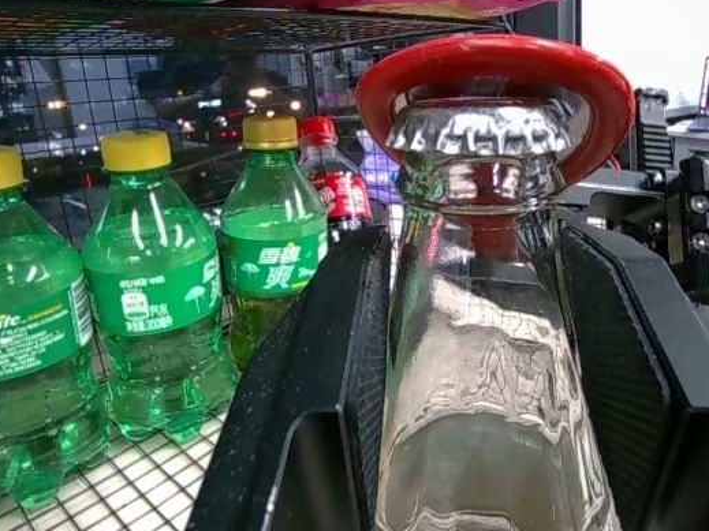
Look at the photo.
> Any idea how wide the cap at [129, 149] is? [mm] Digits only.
19
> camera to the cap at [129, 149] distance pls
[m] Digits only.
0.253
